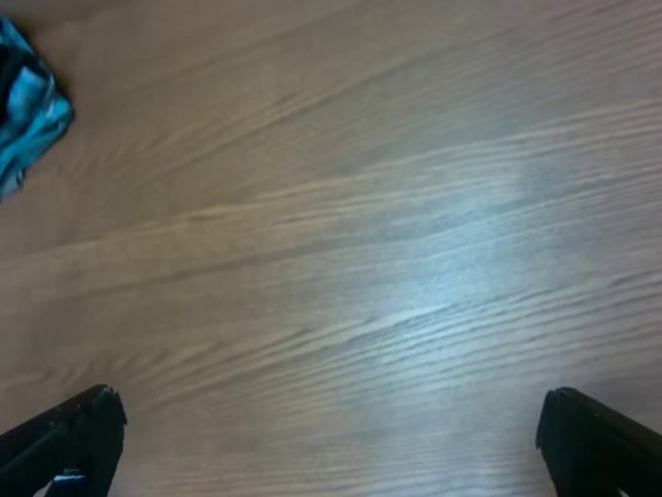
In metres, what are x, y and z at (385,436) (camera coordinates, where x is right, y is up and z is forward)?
(0.053, -0.184, 0.438)

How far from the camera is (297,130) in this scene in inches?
21.10

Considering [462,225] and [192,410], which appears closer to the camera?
[462,225]

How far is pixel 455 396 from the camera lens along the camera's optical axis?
1.395 feet

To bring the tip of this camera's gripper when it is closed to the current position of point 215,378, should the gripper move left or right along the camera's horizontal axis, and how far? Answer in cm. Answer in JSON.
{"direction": "left", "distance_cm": 13.0}

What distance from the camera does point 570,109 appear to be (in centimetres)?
44.4

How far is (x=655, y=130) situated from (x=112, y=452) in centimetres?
50.2

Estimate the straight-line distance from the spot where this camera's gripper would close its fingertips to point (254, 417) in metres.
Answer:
0.42

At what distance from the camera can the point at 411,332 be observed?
0.45 m

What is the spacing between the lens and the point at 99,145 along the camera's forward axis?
630mm

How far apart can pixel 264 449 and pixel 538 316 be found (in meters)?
0.31

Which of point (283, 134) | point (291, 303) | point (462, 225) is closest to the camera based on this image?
point (462, 225)

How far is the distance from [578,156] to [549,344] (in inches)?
7.23

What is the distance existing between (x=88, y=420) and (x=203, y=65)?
0.60 metres

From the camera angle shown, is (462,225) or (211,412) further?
(211,412)

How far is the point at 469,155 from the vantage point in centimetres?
46.6

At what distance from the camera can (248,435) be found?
48.0cm

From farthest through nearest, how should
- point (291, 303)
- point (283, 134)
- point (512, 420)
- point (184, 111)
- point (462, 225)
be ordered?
point (184, 111) → point (283, 134) → point (291, 303) → point (462, 225) → point (512, 420)

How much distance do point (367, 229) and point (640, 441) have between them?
420 mm

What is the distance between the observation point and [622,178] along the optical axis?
0.42m

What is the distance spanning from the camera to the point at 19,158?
0.64 meters

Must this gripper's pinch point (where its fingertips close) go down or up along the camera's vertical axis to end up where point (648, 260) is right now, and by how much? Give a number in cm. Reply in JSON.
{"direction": "up", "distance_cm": 2.4}

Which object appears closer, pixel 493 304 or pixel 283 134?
pixel 493 304

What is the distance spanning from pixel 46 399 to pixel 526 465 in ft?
1.86

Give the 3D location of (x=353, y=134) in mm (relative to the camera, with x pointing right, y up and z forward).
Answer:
(26, 130, 512)

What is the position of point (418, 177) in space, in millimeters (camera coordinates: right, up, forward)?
(94, 76, 478)

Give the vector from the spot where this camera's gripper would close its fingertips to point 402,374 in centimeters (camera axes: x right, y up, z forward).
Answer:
(7.1, -9.1, 34.9)
